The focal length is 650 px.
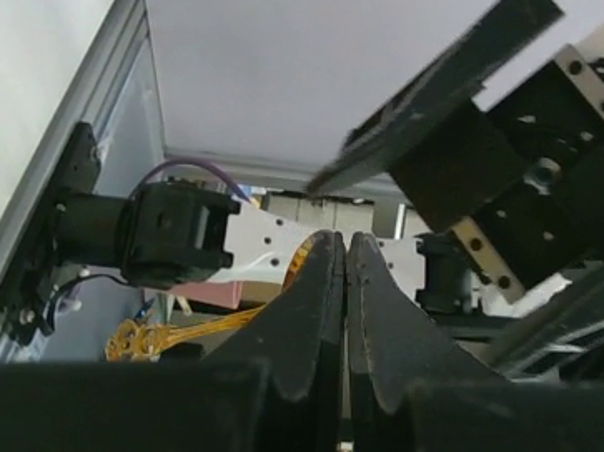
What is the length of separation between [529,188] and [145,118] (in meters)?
0.64

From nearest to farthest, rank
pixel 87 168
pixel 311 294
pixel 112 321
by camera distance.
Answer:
pixel 311 294 < pixel 87 168 < pixel 112 321

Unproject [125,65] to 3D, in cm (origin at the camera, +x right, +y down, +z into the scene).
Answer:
(-19.3, -17.6, 70.9)

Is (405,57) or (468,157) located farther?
(405,57)

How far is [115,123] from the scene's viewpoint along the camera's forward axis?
0.71 m

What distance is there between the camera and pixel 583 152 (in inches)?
10.13

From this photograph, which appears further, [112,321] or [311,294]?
[112,321]

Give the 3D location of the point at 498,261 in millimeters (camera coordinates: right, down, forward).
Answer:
(85, 15, 279)

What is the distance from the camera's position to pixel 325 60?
2.554 ft

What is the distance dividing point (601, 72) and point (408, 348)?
8.45 inches

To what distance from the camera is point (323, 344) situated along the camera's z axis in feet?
0.28

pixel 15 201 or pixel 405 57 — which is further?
pixel 405 57

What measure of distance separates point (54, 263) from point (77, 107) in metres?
0.14

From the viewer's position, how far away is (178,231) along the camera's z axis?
532 mm

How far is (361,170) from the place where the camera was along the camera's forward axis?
238 millimetres

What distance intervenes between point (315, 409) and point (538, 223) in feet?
0.80

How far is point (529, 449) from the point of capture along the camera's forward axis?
3.2 cm

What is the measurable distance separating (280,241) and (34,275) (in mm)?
199

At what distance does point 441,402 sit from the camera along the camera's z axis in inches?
1.31

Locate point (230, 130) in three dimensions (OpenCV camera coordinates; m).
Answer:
(-0.098, -0.133, 0.897)

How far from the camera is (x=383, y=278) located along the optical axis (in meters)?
0.11

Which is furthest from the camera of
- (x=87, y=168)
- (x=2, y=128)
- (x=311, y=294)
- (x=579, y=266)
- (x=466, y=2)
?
(x=466, y=2)
